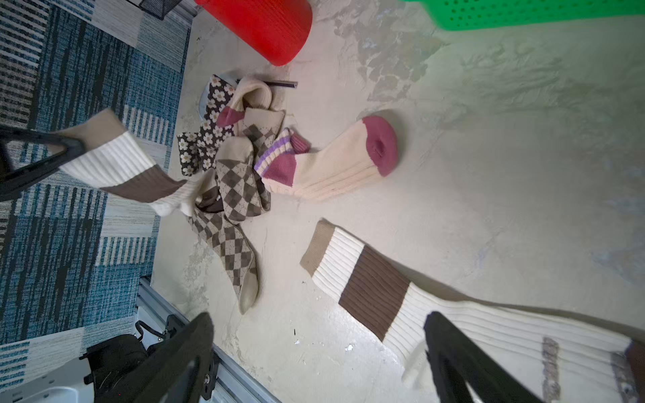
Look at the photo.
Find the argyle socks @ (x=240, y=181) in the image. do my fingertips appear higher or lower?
Lower
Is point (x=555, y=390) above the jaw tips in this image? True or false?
False
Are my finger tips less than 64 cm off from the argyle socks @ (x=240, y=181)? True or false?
True
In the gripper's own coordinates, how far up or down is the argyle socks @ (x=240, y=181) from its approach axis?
5.4 cm down
